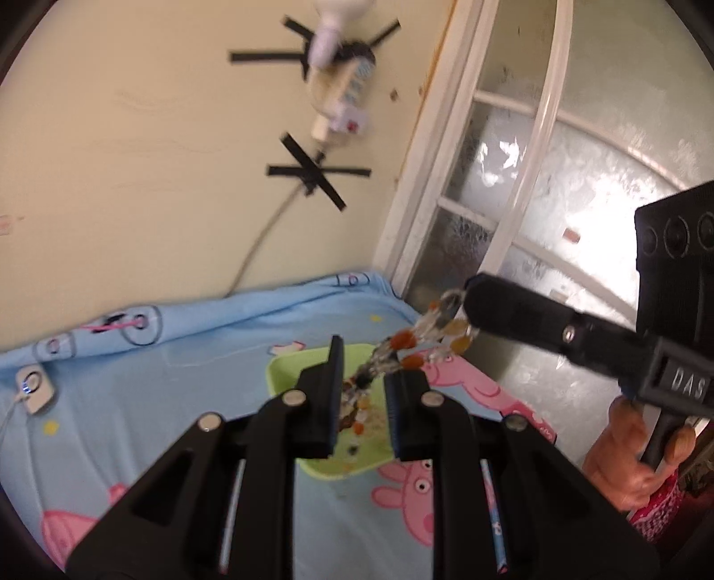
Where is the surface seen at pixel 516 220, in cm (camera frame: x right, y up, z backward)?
(30.0, 12.0, -45.7)

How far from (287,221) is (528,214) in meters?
0.448

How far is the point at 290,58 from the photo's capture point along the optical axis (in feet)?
0.932

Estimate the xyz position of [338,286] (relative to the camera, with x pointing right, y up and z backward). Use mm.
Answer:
(-43, -7, -569)

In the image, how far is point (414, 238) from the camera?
0.659m

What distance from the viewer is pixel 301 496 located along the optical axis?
0.214 metres

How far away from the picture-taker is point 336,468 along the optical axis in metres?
0.246

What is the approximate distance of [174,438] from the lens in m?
0.215

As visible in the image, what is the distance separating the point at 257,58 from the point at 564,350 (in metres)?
0.422

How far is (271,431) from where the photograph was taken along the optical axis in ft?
0.204

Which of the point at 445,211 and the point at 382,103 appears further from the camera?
the point at 445,211

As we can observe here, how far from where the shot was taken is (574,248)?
0.394m

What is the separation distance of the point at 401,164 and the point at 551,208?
0.341 metres

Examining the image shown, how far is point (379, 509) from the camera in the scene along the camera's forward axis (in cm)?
21.8

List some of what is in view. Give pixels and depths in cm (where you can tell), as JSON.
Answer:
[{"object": "green tray", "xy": [286, 366], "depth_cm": 32.4}, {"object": "beaded necklace", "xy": [415, 348]}]

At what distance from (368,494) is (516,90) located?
2.435 feet

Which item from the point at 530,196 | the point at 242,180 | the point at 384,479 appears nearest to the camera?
the point at 384,479
